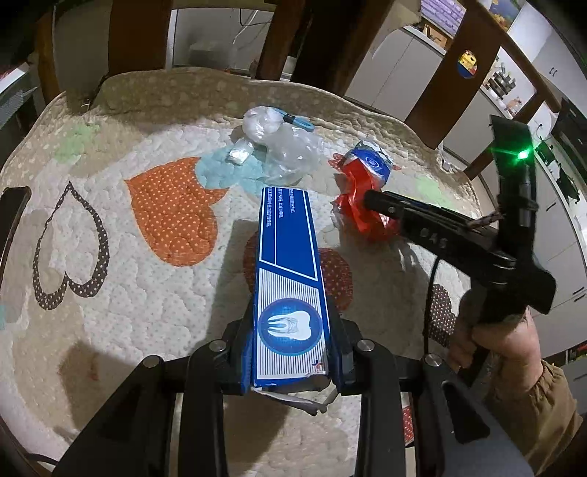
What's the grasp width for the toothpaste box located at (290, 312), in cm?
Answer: Approximately 3.2 cm.
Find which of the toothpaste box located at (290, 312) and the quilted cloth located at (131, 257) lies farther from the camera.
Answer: The quilted cloth.
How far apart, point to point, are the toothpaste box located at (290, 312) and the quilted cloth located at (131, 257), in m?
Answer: Approximately 0.135 m.
